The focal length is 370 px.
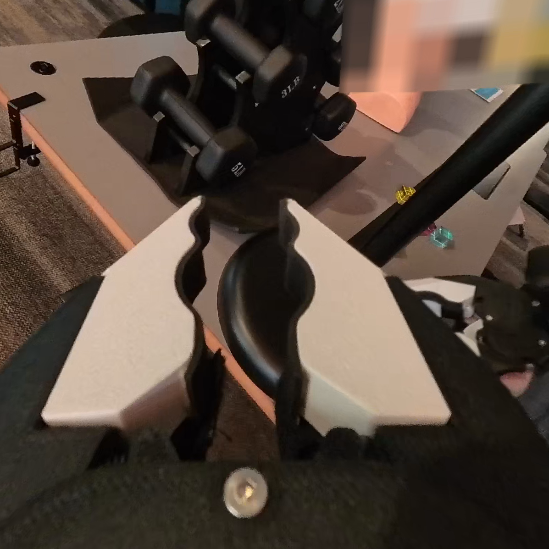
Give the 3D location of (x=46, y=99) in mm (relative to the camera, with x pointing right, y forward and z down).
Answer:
(-328, 486, -251)

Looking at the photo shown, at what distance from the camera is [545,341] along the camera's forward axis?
340 mm

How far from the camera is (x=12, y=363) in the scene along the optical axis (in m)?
0.070

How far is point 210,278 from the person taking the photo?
0.442m

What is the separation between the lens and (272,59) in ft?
1.212

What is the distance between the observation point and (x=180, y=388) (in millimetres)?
70

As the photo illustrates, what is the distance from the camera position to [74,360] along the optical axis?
7.2 cm

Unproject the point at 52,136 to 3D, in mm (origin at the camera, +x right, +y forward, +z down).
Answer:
(-298, 458, -185)

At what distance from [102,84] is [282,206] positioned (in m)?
0.510

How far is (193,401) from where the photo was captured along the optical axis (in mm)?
74

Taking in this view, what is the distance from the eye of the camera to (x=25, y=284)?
101.2 cm

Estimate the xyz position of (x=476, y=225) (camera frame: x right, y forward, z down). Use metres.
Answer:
(0.392, 0.749, -0.100)

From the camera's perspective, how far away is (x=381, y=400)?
0.229 feet
